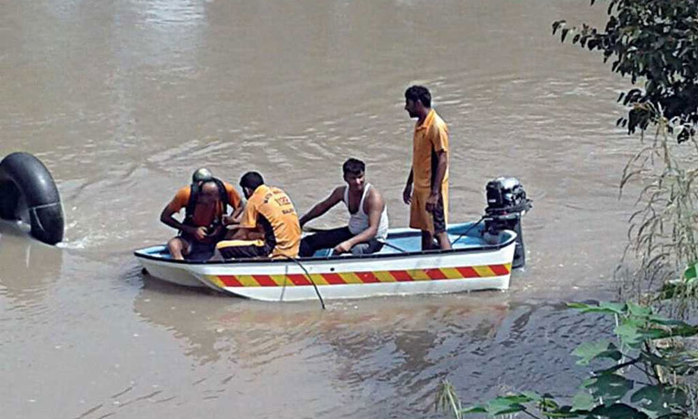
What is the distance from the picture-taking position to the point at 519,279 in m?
20.1

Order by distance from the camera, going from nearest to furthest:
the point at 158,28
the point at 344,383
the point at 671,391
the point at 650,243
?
the point at 671,391
the point at 650,243
the point at 344,383
the point at 158,28

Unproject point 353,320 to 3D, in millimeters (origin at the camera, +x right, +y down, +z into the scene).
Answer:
(37, 896, 18430)

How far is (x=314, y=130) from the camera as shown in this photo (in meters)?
29.8

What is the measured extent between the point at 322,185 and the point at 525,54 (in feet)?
47.0

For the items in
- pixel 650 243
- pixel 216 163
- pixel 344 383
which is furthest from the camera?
pixel 216 163

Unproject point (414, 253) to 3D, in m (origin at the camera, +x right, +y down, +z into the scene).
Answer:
(0.53, 0.36, 18.37)

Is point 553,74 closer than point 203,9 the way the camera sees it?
Yes

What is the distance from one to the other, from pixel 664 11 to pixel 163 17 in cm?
3306

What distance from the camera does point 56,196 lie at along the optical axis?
21.8m

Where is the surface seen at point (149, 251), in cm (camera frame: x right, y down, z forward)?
(-171, 36, 1970)

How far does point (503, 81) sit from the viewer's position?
35.4 meters

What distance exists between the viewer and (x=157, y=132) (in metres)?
29.7

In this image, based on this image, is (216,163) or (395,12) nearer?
(216,163)

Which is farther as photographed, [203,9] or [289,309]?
[203,9]

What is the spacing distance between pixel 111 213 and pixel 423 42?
1775 cm

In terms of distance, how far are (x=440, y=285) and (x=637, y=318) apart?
10598 millimetres

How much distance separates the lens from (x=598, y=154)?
27837 mm

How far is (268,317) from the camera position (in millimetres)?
18577

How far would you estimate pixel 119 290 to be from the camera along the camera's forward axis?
65.1 ft

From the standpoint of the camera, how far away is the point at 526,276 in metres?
20.2

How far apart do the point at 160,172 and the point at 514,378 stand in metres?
10.7

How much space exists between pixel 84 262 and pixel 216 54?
17.8 metres
